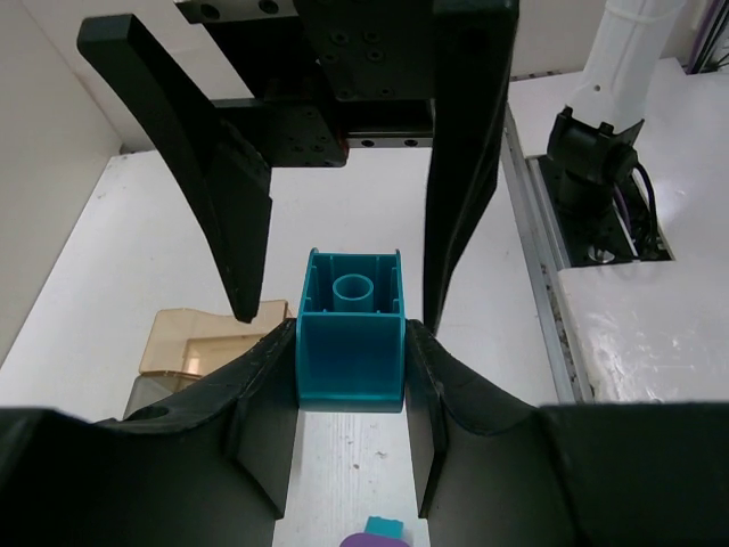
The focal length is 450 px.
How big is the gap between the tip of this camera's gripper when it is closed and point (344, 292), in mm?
12

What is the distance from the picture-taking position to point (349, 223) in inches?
25.06

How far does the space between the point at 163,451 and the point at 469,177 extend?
0.120 meters

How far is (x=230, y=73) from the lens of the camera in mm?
757

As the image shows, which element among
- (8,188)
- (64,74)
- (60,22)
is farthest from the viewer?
(64,74)

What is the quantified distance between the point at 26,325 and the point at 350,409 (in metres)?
0.685

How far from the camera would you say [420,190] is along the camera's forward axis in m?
0.652

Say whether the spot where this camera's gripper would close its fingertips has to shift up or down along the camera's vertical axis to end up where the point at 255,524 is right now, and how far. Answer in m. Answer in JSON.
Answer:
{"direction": "down", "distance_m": 0.032}

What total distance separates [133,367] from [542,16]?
0.766 m

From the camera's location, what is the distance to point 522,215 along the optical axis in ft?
1.952

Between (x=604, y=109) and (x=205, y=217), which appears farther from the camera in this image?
(x=604, y=109)

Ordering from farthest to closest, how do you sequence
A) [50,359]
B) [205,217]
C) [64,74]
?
[64,74] → [50,359] → [205,217]

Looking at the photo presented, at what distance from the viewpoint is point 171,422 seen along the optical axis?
69 millimetres

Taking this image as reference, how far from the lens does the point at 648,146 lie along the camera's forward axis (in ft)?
2.045

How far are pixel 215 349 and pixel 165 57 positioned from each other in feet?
1.490

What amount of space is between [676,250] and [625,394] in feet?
0.663

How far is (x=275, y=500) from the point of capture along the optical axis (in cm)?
10.2

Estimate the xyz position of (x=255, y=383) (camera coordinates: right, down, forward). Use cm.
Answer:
(-2.3, 2.1, 9.1)

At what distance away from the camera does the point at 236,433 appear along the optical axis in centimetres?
7.5

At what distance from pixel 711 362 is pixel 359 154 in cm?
53.6

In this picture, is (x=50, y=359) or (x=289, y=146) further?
(x=50, y=359)

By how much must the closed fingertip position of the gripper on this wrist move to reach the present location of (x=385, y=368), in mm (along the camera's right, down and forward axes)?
(11, 10, -16)

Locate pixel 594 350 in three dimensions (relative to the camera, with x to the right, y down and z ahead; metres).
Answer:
(0.240, 0.075, 0.470)

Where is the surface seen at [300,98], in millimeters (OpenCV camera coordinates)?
(-26, -69, 168)

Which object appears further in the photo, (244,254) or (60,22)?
(60,22)

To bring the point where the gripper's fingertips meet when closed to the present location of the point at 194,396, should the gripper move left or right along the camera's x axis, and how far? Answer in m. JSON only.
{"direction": "left", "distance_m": 0.027}

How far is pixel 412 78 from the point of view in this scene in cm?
15.0
